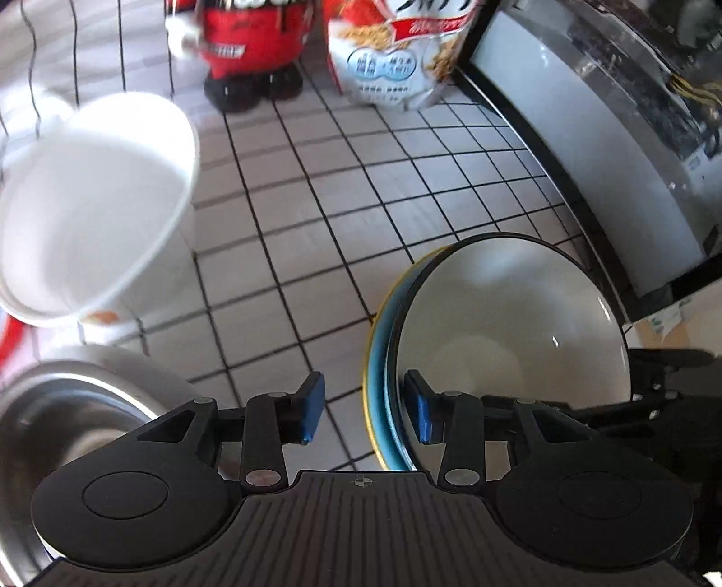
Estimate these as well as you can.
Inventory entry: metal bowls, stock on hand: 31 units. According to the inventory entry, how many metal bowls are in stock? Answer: The inventory entry lists 31 units in stock.
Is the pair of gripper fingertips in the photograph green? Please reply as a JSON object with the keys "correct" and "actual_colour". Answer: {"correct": false, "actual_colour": "blue"}
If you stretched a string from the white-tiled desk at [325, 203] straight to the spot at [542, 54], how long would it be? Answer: Roughly 0.277 metres.
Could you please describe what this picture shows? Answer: The picture shows a black gripper above a white tiled surface on which there are several items, including a white container, a metal bowl, a red figure and a snack packet.
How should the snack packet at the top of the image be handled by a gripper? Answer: It should be grasped gently, so that the packet does not burst and its contents are not crushed.
